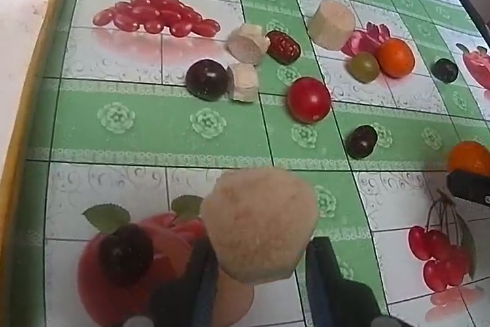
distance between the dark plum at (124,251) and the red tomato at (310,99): 0.151 m
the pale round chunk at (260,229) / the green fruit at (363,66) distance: 0.237 m
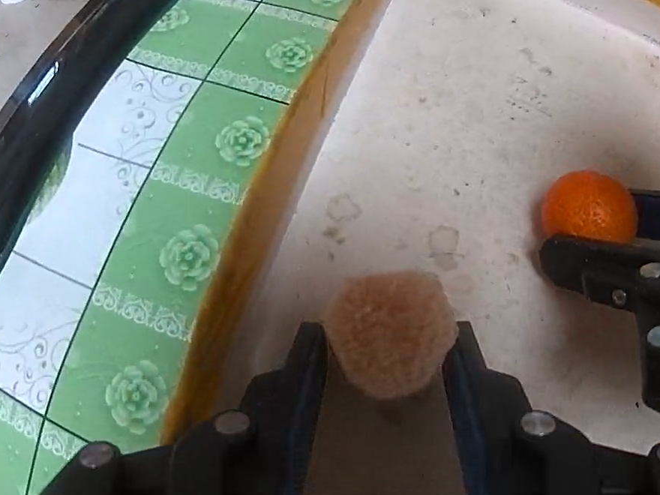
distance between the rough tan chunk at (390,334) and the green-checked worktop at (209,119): 0.113 m
